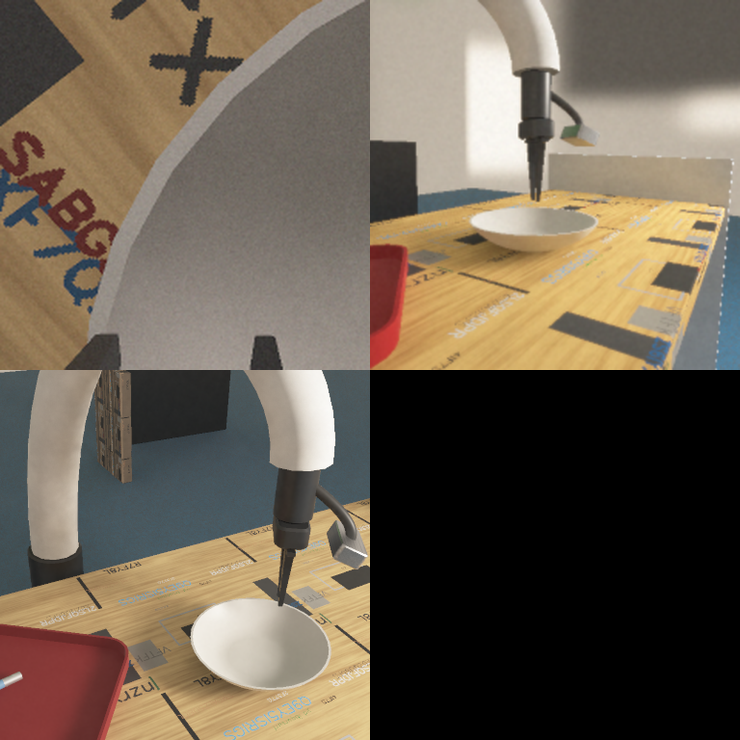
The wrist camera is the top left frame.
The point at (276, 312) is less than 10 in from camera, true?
yes
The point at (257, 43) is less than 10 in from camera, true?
yes
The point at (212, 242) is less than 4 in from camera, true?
no
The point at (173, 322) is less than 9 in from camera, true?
yes
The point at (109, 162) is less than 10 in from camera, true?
yes
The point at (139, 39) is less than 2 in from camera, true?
no
